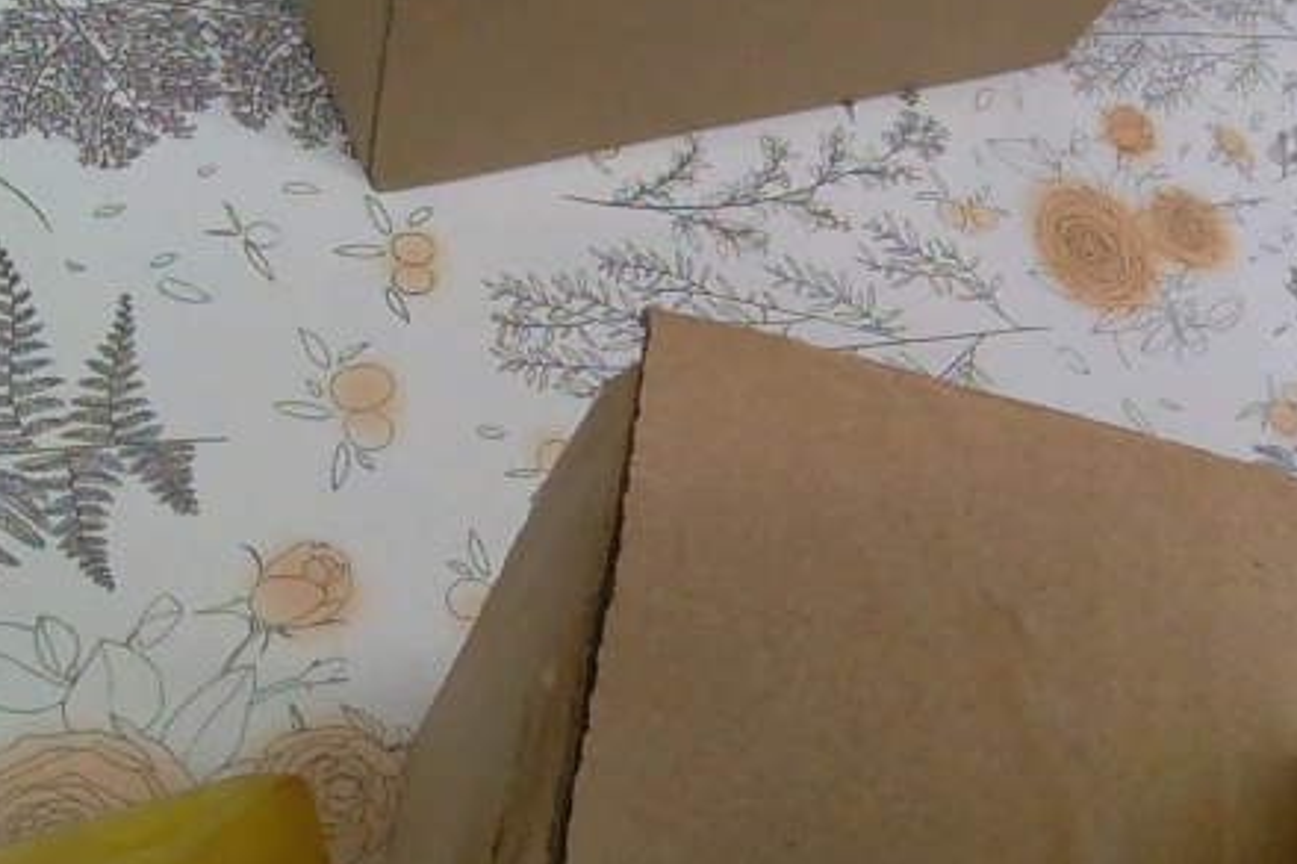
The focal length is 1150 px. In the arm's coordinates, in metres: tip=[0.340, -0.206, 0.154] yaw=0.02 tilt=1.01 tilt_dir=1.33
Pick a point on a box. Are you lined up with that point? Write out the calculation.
Box: at (894, 729)
Going straight down, the gripper lands at: (819, 820)
Gap right in the picture ≈ -0.003 m
Gap up in the picture ≈ 0.003 m
Picture right, in the arm's axes = (cos(yaw), sin(yaw)) = (cos(0.02), sin(0.02)) = (1.000, 0.020)
Picture up, in the arm's axes = (-sin(yaw), cos(yaw)) = (-0.020, 1.000)
Move = gap right * picture right + gap up * picture up = -0.003 * (1.000, 0.020) + 0.003 * (-0.020, 1.000) = (-0.003, 0.003) m
Target = tip + move = (0.340, -0.206) + (-0.003, 0.003) = (0.337, -0.203) m
Distance to move = sqrt((-0.003)^2 + 0.003^2) = 0.004 m
Lined up (within 0.02 m)? 0.004 < 0.02, so yes
